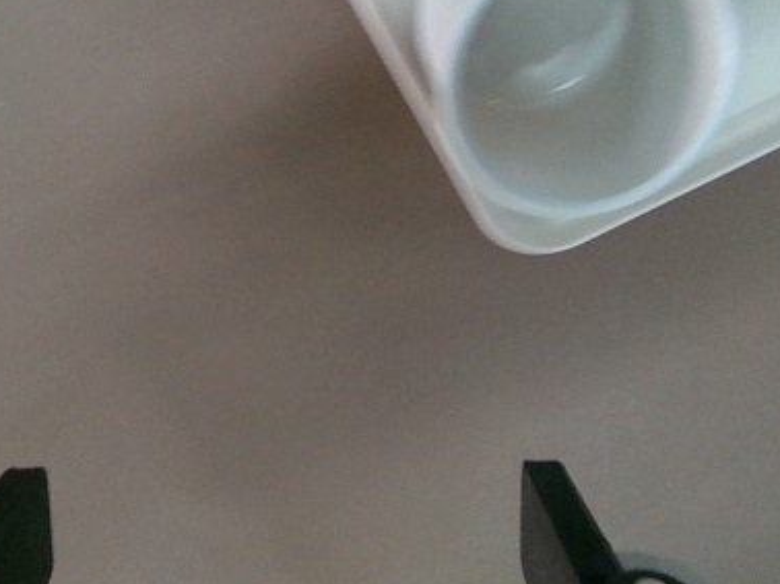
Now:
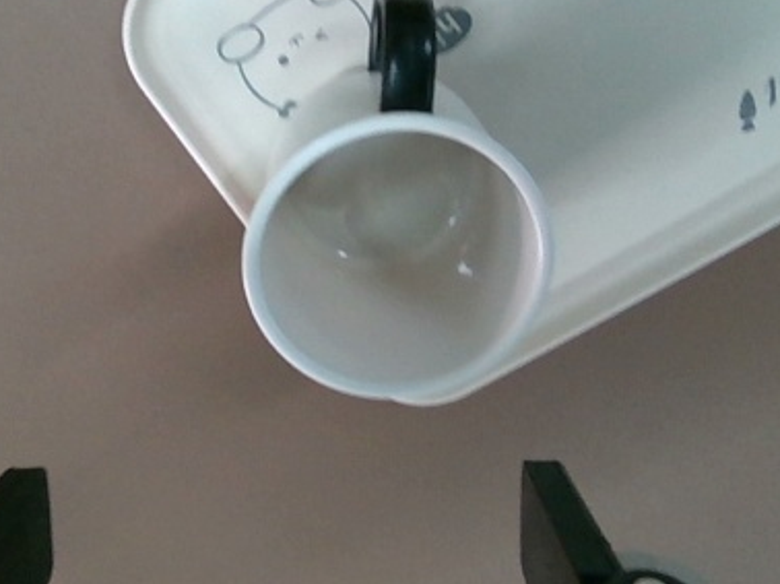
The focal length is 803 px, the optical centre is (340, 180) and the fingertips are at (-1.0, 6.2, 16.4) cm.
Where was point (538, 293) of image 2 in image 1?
[721, 111]
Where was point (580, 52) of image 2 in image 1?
out of view
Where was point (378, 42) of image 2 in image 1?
out of view
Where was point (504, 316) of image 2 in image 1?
[675, 141]
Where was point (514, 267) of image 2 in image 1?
[684, 91]
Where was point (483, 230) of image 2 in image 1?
[631, 67]
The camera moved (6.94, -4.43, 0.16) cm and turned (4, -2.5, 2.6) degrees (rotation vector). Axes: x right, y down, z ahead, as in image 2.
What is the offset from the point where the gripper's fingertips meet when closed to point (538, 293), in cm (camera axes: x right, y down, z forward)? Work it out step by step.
Same point in image 1: (721, 111)
Lens distortion: small
With the camera's turn undone = (721, 111) rotated by (-4, 2.5, -2.6) degrees = (761, 148)
Parallax in x = 761 - 538 = 223 px
Pixels from centre = 761 - 340 = 421 px
Depth = (focal length × move right - pixels from centre × move ahead) / parallax = (803 × 6.94 - 421 × 0.16) / 223 = (5572.82 - 67.36) / 223 = 5505.46 / 223 = 24.7 cm
Right of the camera = (x - centre x) × depth / focal length = (538 - 340) × 24.7 / 803 = 6.1 cm
Down from the camera = (y - centre y) × depth / focal length = (293 - 180) × 24.7 / 803 = 3.5 cm
From the fingertips = (right, down, depth) - fingertips = (6.1, 3.5, 24.7) - (-1.0, 6.2, 16.4) = (7.1, -2.7, 8.3) cm
Between the fingers? no
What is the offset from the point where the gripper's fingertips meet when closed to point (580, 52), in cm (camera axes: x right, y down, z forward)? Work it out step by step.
Same point in image 1: out of view, so can't triangulate
Estimated depth ≈ 31.0 cm
Right of the camera = (x - centre x) × depth / focal length = (580 - 340) × 31.0 / 803 = 9.3 cm
Down from the camera = (y - centre y) × depth / focal length = (52 - 180) × 31.0 / 803 = -4.9 cm
From the fingertips = (right, down, depth) - fingertips = (9.3, -4.9, 31.0) - (-1.0, 6.2, 16.4) = (10.3, -11.1, 14.6) cm
Between the fingers? no
